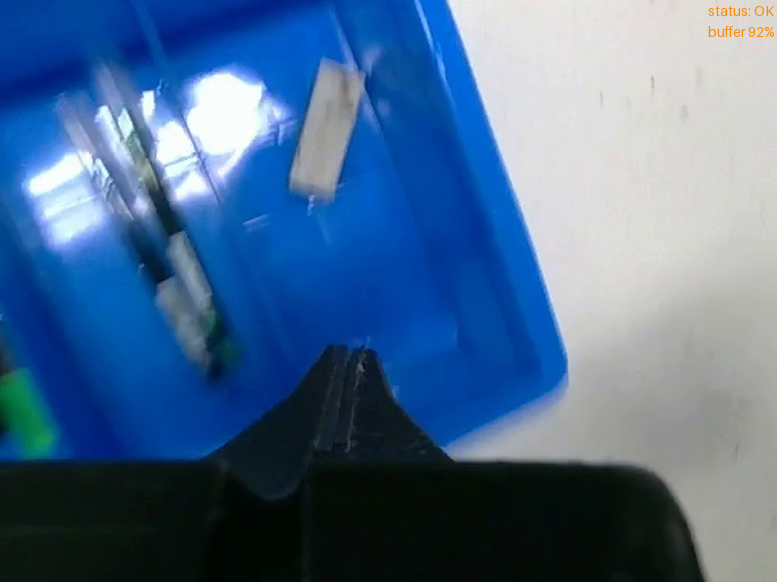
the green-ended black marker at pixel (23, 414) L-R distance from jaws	Left: 134 mm.
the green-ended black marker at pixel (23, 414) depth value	239 mm.
